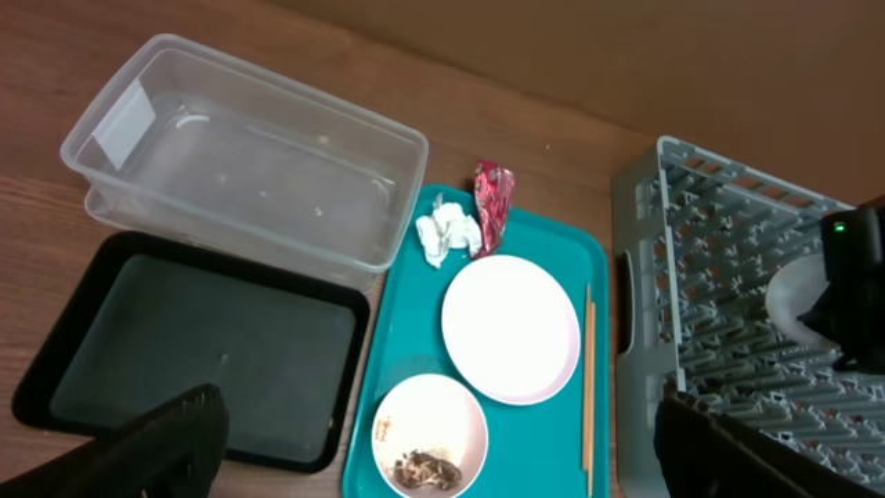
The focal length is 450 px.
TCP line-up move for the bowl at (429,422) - left: 0.6 inches, then down: 12.0 inches
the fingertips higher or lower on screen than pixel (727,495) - higher
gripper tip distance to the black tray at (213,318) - 17.5 inches
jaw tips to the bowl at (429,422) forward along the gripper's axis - 11.0 inches
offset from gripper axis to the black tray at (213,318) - left: 9.5 inches, then down: 7.8 inches
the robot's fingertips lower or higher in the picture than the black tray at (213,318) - lower
